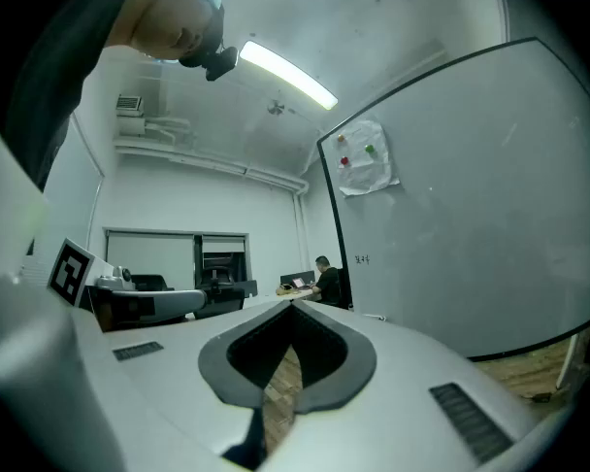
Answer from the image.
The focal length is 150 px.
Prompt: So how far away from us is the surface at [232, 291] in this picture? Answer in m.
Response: 1.255 metres.

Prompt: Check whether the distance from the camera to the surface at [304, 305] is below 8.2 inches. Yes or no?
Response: yes

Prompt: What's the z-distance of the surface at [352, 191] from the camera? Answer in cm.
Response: 49.0 centimetres, roughly.

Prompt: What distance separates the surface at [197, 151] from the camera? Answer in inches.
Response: About 70.8 inches from the camera.

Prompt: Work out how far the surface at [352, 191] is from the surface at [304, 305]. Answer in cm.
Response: 48.4 centimetres or so.

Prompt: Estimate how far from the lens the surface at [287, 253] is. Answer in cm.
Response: Estimated at 285.0 centimetres.

